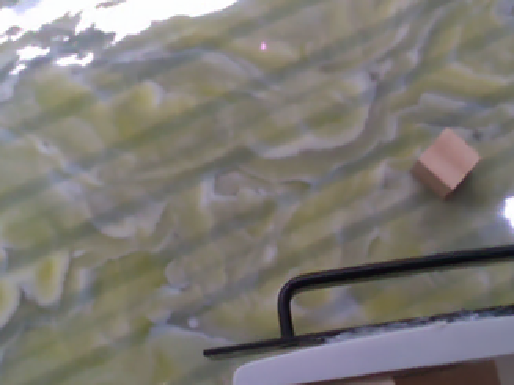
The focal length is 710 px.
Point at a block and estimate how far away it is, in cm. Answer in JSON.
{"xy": [442, 168], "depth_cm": 45.7}
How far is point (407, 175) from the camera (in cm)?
48.5
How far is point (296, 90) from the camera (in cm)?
49.0
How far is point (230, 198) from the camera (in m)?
0.478
